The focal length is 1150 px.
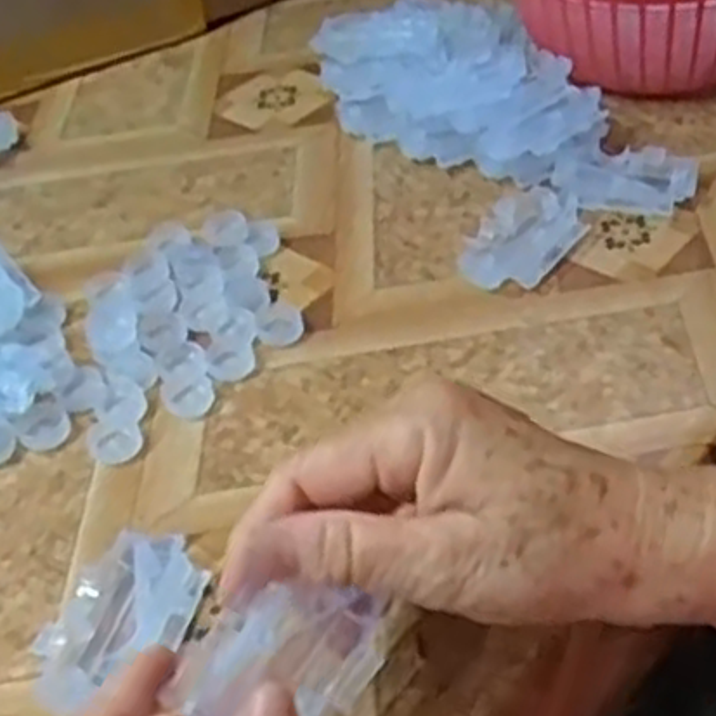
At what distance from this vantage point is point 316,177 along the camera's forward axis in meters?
0.620

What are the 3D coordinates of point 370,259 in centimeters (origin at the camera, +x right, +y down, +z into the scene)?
(0.7, -4.8, 55.8)

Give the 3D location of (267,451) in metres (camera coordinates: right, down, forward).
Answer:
(-0.035, 0.037, 0.464)

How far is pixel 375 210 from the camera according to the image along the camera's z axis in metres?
0.590

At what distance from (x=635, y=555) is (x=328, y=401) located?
0.202 meters

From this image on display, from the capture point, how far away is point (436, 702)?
36.4cm

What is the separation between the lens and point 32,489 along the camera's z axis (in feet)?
1.530

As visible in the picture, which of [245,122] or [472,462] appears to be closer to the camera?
[472,462]

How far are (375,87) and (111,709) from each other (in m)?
0.432

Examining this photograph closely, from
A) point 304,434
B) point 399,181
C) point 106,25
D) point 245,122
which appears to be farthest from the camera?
point 106,25

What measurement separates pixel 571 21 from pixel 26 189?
1.019ft

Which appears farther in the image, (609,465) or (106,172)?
(106,172)

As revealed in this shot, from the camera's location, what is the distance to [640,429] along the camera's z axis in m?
0.444

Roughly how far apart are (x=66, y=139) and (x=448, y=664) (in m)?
0.429

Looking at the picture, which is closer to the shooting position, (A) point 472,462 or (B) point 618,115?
(A) point 472,462

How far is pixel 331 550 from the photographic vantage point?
0.317m

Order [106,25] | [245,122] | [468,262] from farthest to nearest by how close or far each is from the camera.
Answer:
[106,25], [245,122], [468,262]

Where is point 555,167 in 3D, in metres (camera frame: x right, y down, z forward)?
(0.102, -0.098, 0.583)

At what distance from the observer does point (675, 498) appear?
12.50 inches

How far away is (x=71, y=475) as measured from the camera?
1.538 ft

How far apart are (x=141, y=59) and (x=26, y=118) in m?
0.093

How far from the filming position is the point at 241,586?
330 millimetres

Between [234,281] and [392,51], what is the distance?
19.2cm
